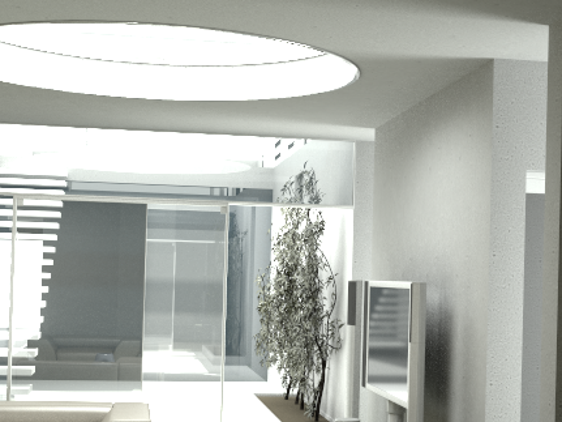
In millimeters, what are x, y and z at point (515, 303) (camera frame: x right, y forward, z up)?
(1279, 6225, -504)

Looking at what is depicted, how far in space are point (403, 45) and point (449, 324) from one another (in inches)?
72.8

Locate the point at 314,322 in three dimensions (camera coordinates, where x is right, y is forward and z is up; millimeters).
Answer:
(308, 10447, -1005)

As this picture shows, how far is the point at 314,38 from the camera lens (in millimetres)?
5956

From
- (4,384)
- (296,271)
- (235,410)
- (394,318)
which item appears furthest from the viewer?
(235,410)

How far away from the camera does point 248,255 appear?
16201 millimetres

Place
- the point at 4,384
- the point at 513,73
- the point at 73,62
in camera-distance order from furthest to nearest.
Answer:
the point at 4,384, the point at 73,62, the point at 513,73

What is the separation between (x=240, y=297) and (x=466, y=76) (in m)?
9.69

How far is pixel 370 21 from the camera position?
5.52 meters

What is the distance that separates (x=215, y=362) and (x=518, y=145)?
174 inches

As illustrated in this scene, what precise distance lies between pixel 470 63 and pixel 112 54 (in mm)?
2749

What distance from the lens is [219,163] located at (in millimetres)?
10064

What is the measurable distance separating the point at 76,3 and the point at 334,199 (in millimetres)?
5059

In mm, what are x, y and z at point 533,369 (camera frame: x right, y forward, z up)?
(1420, 6394, -885)

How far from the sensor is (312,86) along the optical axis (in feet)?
25.2

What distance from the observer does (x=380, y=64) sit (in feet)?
21.7

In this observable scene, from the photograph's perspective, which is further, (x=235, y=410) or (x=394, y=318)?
(x=235, y=410)

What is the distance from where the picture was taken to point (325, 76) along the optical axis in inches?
297

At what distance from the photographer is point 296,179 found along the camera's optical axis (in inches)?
399

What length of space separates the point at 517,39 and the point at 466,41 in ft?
0.85

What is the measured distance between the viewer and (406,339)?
279 inches

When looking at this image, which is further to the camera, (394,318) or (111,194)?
(111,194)

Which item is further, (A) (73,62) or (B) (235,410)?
(B) (235,410)
